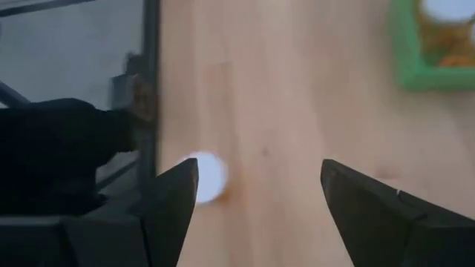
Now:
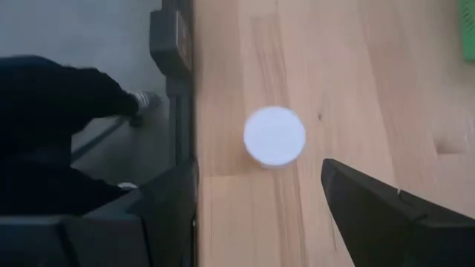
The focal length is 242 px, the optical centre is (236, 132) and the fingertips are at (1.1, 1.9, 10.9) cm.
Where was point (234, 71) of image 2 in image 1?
[191, 117]
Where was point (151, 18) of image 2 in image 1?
[113, 83]
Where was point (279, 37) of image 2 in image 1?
[230, 84]
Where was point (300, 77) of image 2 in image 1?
[248, 118]
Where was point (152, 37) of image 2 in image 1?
[113, 98]
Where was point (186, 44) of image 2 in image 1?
[147, 98]
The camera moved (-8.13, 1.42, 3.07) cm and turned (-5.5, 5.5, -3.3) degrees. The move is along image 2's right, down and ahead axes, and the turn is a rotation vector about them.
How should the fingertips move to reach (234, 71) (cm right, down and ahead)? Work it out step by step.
In image 1: (191, 117)
Lens distortion: small
Corrected for the turn = (191, 117) rotated by (5.5, -5.5, 3.3) degrees = (167, 89)
Disparity in x = 167 - 234 = -67 px
Pixels from centre = 167 - 236 = -69 px
Depth = (focal length × move right - pixels from centre × move ahead) / disparity = (242 × (-8.13) - (-69) × 3.07) / (-67) = (-1967.46 - (-211.83)) / (-67) = -1755.63 / (-67) = 26.2 cm
Right of the camera = (x - centre x) × depth / focal length = (234 - 236) × 26.2 / 242 = -0.2 cm
Down from the camera = (y - centre y) × depth / focal length = (71 - 132) × 26.2 / 242 = -6.6 cm
From the fingertips = (right, down, depth) - fingertips = (-0.2, -6.6, 26.2) - (1.1, 1.9, 10.9) = (-1.3, -8.5, 15.3) cm
Between the fingers? no
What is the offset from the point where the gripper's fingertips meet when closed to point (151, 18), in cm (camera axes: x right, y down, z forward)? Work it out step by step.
In image 1: (113, 83)
Lens distortion: small
Corrected for the turn = (113, 83) rotated by (5.5, -5.5, 3.3) degrees = (82, 46)
Disparity in x = 82 - 151 = -69 px
Pixels from centre = 82 - 236 = -154 px
Depth = (focal length × move right - pixels from centre × move ahead) / disparity = (242 × (-8.13) - (-154) × 3.07) / (-69) = (-1967.46 - (-472.78)) / (-69) = -1494.68 / (-69) = 21.7 cm
Right of the camera = (x - centre x) × depth / focal length = (151 - 236) × 21.7 / 242 = -7.6 cm
Down from the camera = (y - centre y) × depth / focal length = (18 - 132) × 21.7 / 242 = -10.2 cm
From the fingertips = (right, down, depth) - fingertips = (-7.6, -10.2, 21.7) - (1.1, 1.9, 10.9) = (-8.7, -12.1, 10.8) cm
Between the fingers? no
